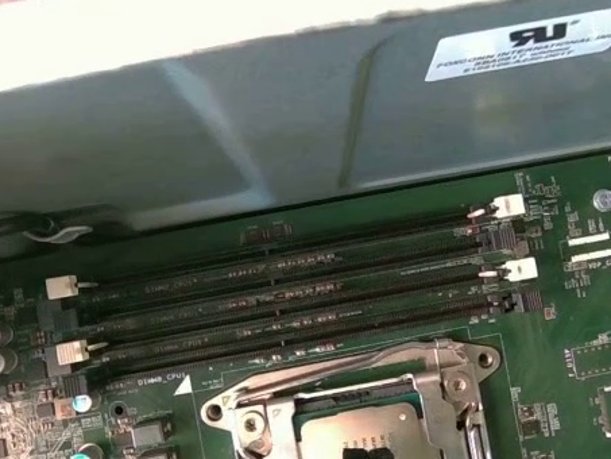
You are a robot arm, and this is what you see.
Depth estimate for point (341, 411), please. ~17.1cm
Depth estimate for point (167, 216), please. ~18.3cm
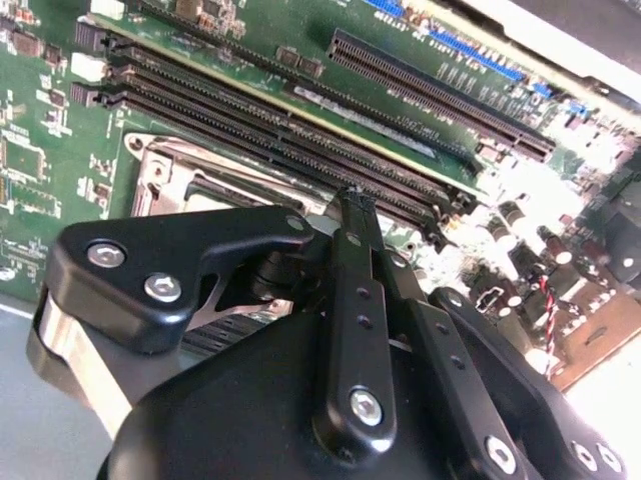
Depth estimate for point (417, 341), please. ~8.9cm
Depth estimate for point (262, 232), please. ~10.4cm
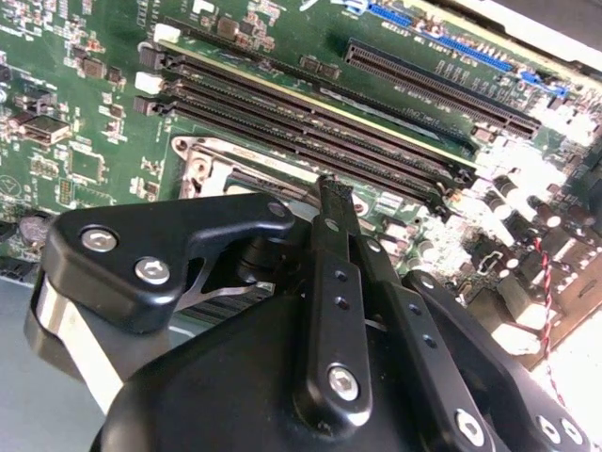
Depth estimate for point (221, 230), please. ~9.4cm
Depth estimate for point (434, 175), please. ~17.9cm
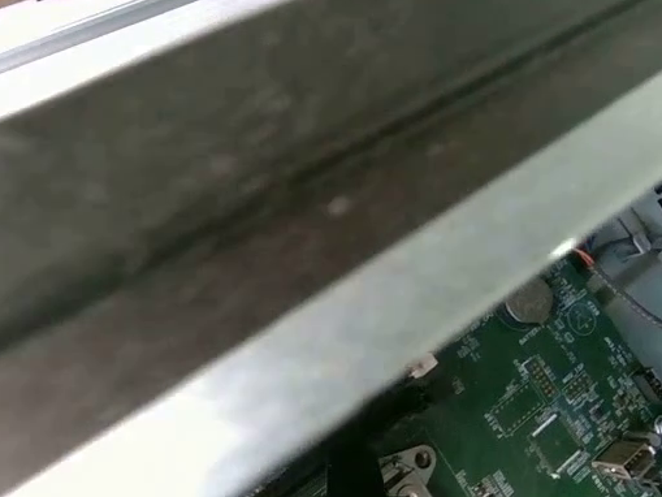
Depth estimate for point (295, 476), please. ~15.8cm
Depth estimate for point (513, 331), please. ~19.1cm
